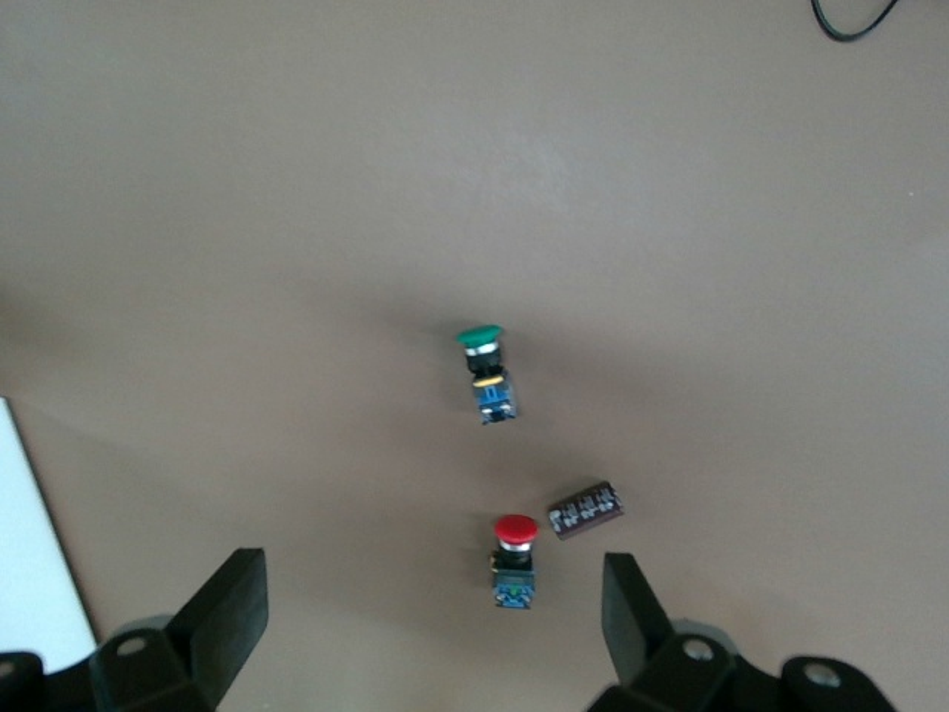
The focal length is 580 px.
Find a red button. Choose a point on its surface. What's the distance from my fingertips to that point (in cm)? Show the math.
Where the fingertips would meet: pixel (440, 567), depth ~ 16.4 cm
Red button: pixel (515, 530), depth ~ 50.4 cm
Ahead = object depth - fingertip depth = 50.4 - 16.4 = 34.0 cm
Right of the fingertips ~ 4.3 cm
Down from the fingertips ~ 9.1 cm
Straight-line distance = sqrt(ahead**2 + right**2 + down**2) = sqrt(34.0**2 + 4.3**2 + 9.1**2) = 35.5 cm
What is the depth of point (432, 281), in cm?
49.4
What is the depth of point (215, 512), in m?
0.55
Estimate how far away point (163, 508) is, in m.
0.56
